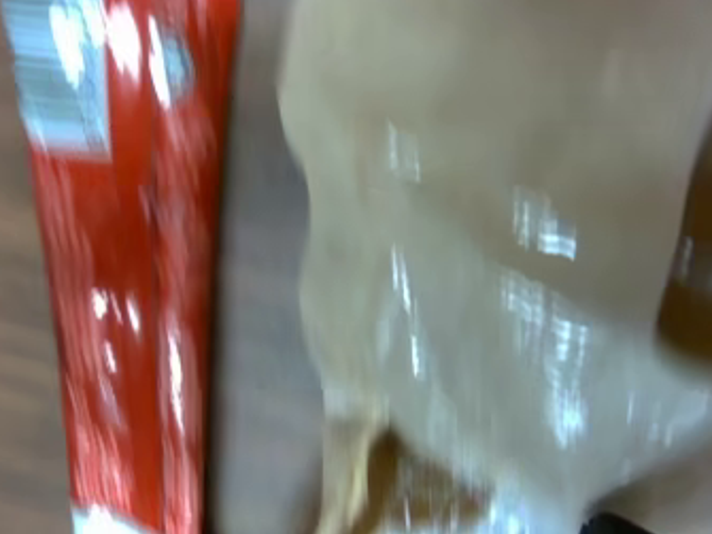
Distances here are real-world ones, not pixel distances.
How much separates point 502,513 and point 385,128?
0.252 ft

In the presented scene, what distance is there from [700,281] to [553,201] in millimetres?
24

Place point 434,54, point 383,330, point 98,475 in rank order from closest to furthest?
point 434,54 → point 383,330 → point 98,475

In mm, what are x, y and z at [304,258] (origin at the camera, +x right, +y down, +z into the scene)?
(-9, -1, 112)

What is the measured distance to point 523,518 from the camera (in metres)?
0.13

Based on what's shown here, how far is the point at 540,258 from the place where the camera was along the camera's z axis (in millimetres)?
106

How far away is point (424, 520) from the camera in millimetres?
137

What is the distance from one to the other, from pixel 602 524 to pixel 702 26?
0.205ft

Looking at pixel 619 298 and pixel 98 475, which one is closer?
pixel 619 298

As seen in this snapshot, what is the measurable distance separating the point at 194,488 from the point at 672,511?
0.295ft

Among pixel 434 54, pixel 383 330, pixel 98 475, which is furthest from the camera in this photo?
pixel 98 475

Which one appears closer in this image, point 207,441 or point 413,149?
point 413,149

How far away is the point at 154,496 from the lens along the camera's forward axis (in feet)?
0.47

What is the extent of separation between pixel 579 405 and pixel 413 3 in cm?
6.8

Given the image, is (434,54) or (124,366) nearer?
(434,54)

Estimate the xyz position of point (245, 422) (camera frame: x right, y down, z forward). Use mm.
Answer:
(-22, 30, 131)

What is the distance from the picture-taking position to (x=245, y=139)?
0.336ft

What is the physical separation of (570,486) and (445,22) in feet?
0.27

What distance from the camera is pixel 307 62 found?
96 mm

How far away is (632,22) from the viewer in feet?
0.30

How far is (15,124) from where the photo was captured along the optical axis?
4.14 inches

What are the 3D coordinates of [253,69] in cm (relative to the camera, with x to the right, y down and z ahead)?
(-1.5, -2.8, 9.7)

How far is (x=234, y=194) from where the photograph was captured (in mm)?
107
